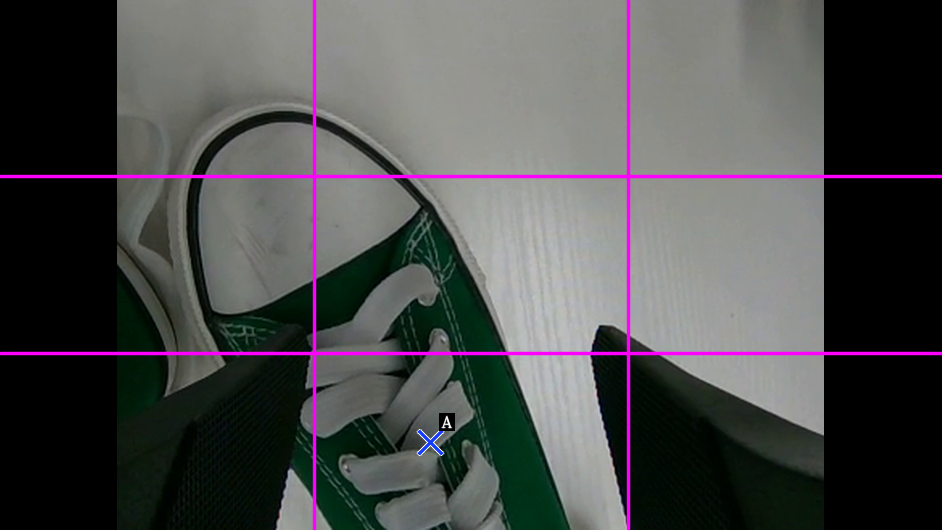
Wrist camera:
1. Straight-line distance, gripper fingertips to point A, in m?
0.042 meters.
